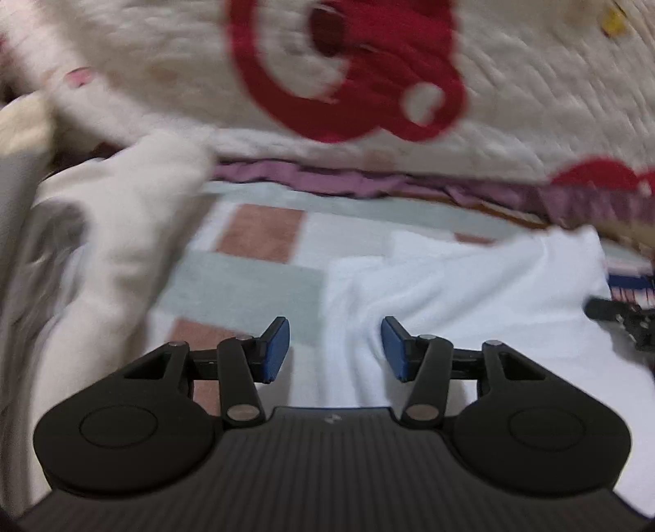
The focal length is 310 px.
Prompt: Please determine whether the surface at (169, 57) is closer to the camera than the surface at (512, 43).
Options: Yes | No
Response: No

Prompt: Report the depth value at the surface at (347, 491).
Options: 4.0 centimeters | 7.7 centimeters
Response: 4.0 centimeters

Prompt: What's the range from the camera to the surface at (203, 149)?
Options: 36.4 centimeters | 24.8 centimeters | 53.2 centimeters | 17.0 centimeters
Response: 24.8 centimeters

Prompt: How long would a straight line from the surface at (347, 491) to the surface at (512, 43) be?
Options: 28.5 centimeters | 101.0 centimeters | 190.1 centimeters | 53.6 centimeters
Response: 28.5 centimeters

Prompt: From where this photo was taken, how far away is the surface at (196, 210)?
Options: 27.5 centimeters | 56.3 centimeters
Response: 27.5 centimeters

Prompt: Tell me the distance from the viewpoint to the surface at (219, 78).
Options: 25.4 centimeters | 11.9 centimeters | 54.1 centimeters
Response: 25.4 centimeters

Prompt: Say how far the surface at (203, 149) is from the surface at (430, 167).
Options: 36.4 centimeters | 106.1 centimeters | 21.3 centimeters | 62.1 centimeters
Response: 21.3 centimeters

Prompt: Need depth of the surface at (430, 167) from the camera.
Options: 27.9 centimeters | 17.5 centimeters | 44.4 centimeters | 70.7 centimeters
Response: 27.9 centimeters

